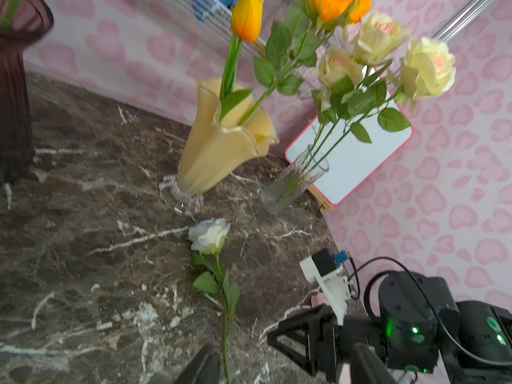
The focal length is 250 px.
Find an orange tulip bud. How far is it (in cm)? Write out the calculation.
Location: (247, 11)
Endpoints: (232, 15), (262, 17)
Apparent size = sqrt((262 - 232)^2 + (17 - 15)^2) = 30 px
True size ≈ 3.3 cm
Distance from the camera = focal length * true size / apparent size = 250 * 3.3 / 30 = 27.5 cm
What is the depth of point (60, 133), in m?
0.418
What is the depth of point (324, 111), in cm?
47.7
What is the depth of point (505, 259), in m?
0.671
